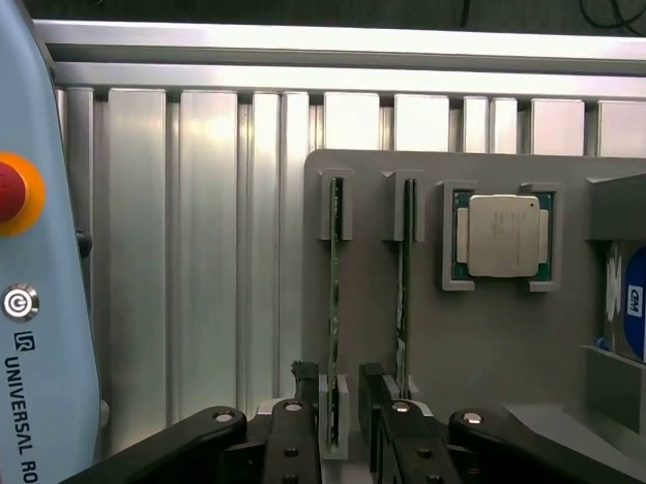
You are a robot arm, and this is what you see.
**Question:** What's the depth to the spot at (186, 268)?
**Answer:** 22.8 cm

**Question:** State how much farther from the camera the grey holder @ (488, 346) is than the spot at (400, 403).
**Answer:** 11.5 cm

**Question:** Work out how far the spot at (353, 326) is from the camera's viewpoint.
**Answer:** 22.2 cm

